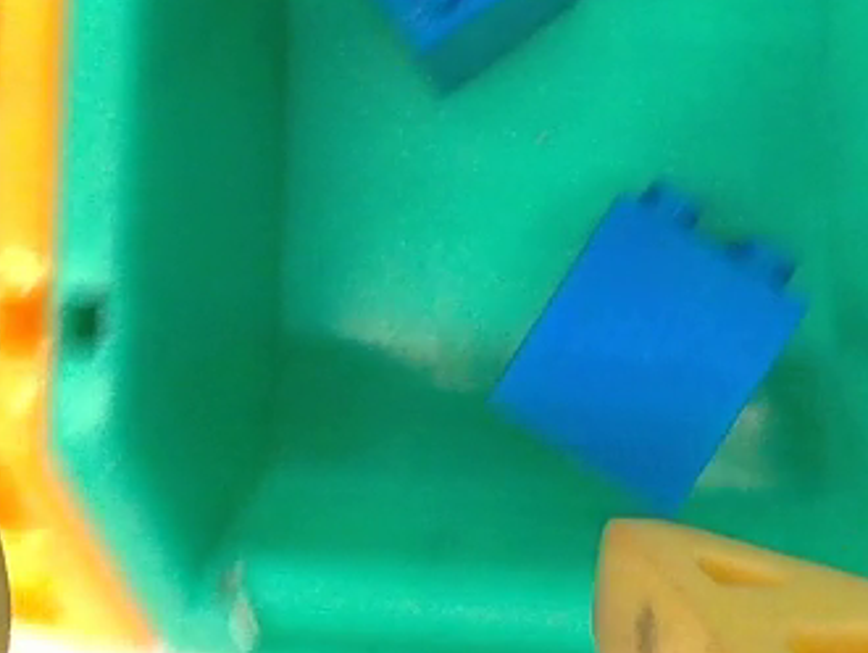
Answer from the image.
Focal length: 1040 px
From which side should air be blown at the green bin at pixel [840, 27] to move it toward the photo's middle, right or left? -> right
Measuring the gap starting at the blue brick at pixel [666, 327] and ending at the gripper, which direction would the ruler point, from the camera's view, right or left? -> left
